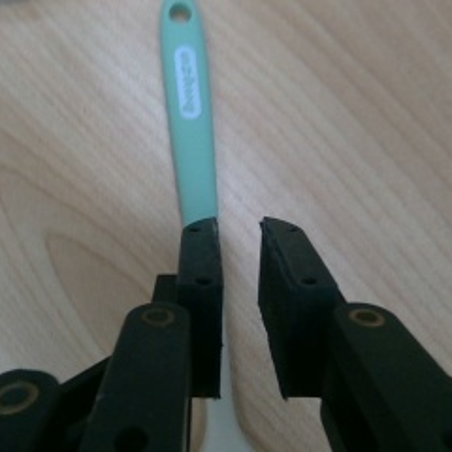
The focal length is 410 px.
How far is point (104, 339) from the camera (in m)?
0.139
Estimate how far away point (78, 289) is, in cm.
13.9
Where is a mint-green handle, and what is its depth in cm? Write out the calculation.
Location: (183, 57)
Endpoints: (169, 113), (210, 109)
Apparent size = √((210 − 169)² + (113 − 109)²) = 41 px
Real size ≈ 1.4 cm
Depth = focal length × real size ÷ apparent size = 410 × 1.4 ÷ 41 = 14.0 cm
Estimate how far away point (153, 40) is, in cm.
14.3
